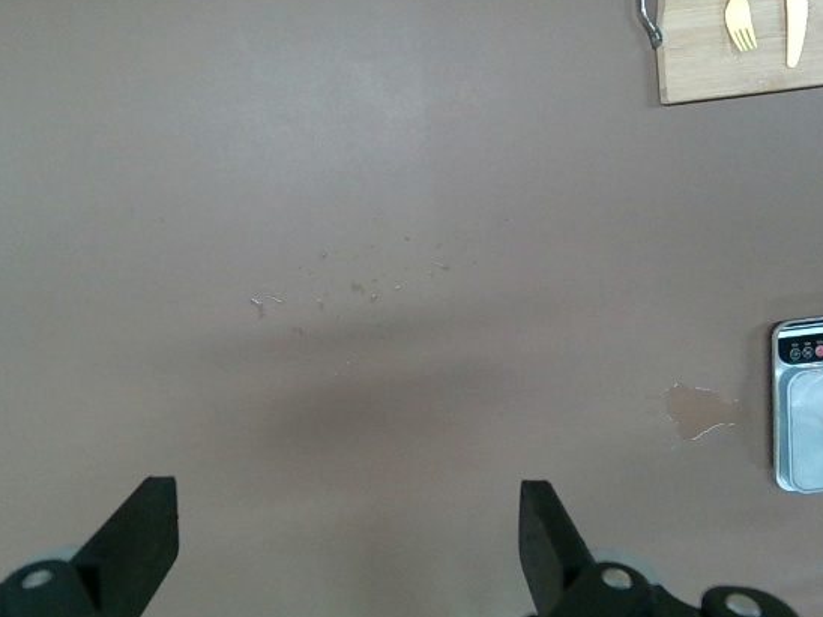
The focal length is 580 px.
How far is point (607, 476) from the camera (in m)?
0.678
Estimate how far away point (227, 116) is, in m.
0.599
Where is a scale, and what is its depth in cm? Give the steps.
Pixel: (819, 350)
Opposite edges: (817, 317), (817, 491)
Apparent size = 491 − 317 = 174 px
Physical size ≈ 20.2 cm
Distance = focal length × physical size ÷ apparent size = 580 × 20.2 ÷ 174 = 67.3 cm
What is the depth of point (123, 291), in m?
0.620
